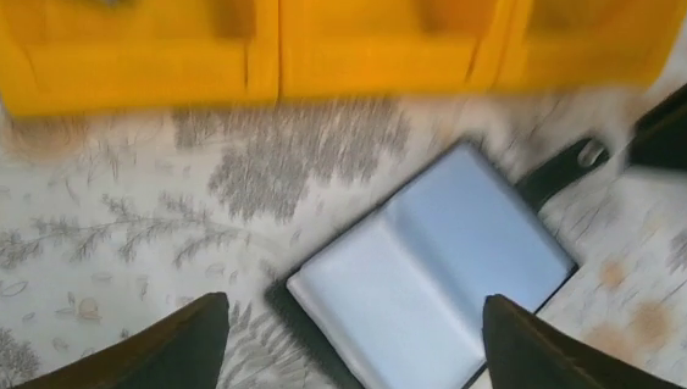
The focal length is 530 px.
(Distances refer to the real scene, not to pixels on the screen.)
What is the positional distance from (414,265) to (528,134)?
126 millimetres

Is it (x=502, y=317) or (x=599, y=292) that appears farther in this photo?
(x=599, y=292)

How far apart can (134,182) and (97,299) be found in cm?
6.0

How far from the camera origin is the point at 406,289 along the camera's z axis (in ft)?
0.860

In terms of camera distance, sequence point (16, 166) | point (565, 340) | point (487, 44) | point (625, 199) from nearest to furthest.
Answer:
point (565, 340), point (16, 166), point (487, 44), point (625, 199)

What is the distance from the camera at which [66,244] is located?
25.0 cm

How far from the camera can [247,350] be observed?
0.250 metres

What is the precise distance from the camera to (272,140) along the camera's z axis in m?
0.291

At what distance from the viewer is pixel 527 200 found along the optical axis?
30.8 centimetres

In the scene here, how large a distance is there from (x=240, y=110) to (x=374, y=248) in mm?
106

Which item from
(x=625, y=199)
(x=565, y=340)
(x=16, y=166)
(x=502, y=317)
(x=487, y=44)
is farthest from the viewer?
(x=625, y=199)

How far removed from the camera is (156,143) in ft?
0.909

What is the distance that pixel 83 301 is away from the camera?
0.243 meters

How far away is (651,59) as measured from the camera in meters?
0.323

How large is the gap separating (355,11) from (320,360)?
0.209 meters

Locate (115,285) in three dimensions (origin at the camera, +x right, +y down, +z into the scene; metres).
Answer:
(-0.107, 0.043, 0.248)

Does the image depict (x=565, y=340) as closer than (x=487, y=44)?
Yes

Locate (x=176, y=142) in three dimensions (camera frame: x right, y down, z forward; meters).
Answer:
(-0.087, -0.027, 0.279)

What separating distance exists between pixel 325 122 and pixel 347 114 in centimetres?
1.5

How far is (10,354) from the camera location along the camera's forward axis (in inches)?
9.01

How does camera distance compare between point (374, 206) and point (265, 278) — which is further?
point (374, 206)

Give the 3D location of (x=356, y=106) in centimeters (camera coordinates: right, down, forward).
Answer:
(0.8, -5.0, 31.0)

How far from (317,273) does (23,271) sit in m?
0.135
